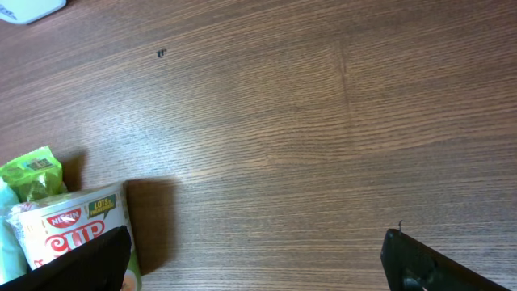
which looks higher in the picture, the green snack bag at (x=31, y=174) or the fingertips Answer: the green snack bag at (x=31, y=174)
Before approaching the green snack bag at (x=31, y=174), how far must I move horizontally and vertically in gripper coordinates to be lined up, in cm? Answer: 23.2 centimetres left, then 6.7 centimetres down
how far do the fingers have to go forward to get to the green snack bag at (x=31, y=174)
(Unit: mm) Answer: 156 millimetres
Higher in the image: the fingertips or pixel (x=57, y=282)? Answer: the fingertips
